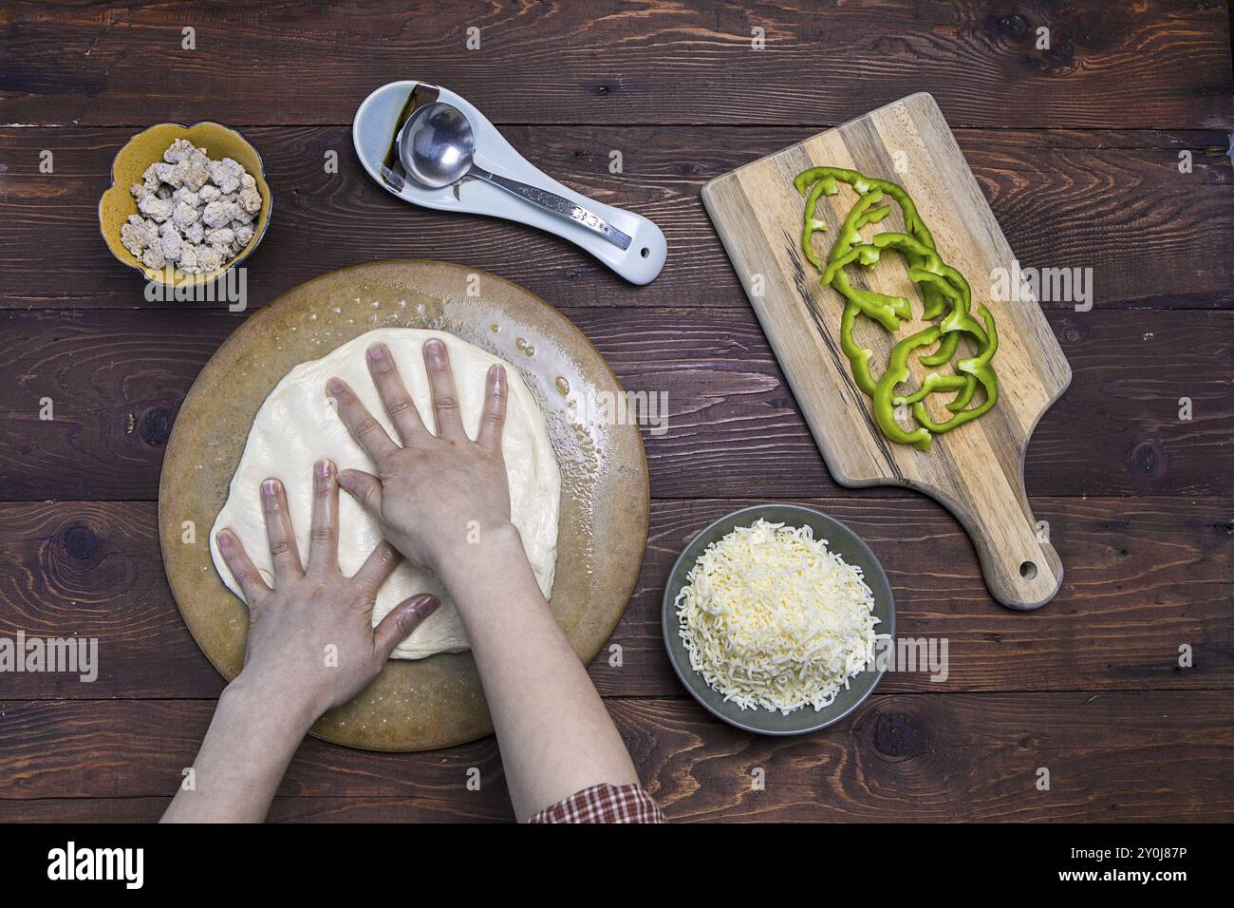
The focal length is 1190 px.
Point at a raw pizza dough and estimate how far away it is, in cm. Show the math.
Pixel: (326, 436)
Opposite edges: (239, 461), (560, 483)
Apparent size = sqrt((560 - 239)^2 + (483 - 461)^2) = 322 px
Physical size ≈ 24.5 cm
Depth = focal length * physical size / apparent size = 1190 * 24.5 / 322 = 90.5 cm
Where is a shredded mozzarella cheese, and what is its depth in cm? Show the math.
Pixel: (775, 617)
Opposite edges: (689, 576), (871, 660)
Apparent size = sqrt((871 - 689)^2 + (660 - 576)^2) = 200 px
Physical size ≈ 15.2 cm
Depth = focal length * physical size / apparent size = 1190 * 15.2 / 200 = 90.4 cm
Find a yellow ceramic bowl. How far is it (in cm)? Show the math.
Pixel: (152, 153)
Opposite edges: (99, 218), (255, 152)
Apparent size = sqrt((255 - 99)^2 + (218 - 152)^2) = 169 px
Physical size ≈ 13.1 cm
Depth = focal length * physical size / apparent size = 1190 * 13.1 / 169 = 92.2 cm
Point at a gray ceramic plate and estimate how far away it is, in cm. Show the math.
Pixel: (834, 543)
Opposite edges: (745, 729), (813, 509)
Apparent size = sqrt((813 - 745)^2 + (729 - 509)^2) = 230 px
Physical size ≈ 17.7 cm
Depth = focal length * physical size / apparent size = 1190 * 17.7 / 230 = 91.6 cm
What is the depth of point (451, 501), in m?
0.863
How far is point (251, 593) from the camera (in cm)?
89.5
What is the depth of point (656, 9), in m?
1.003
